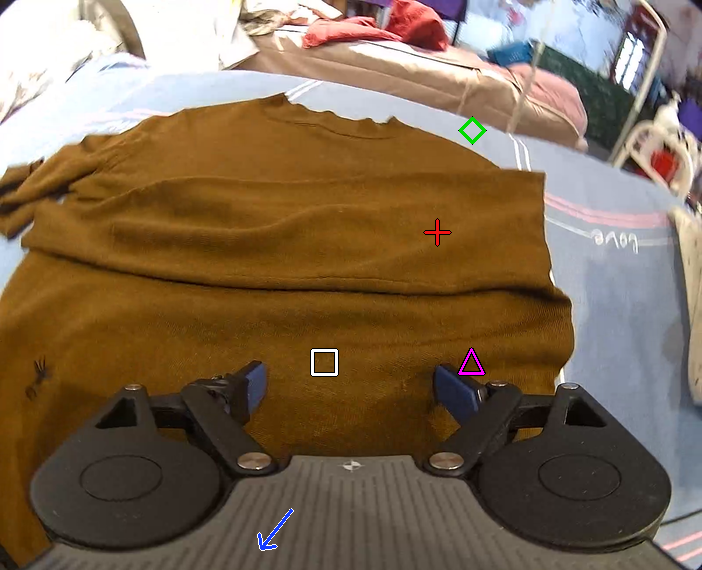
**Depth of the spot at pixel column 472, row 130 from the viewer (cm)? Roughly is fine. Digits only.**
39

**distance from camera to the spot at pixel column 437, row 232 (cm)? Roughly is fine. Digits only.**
21

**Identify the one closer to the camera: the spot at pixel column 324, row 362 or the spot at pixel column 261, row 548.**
spot at pixel column 261, row 548

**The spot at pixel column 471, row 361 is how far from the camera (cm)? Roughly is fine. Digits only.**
15

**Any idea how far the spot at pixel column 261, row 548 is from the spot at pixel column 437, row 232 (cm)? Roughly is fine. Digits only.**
20

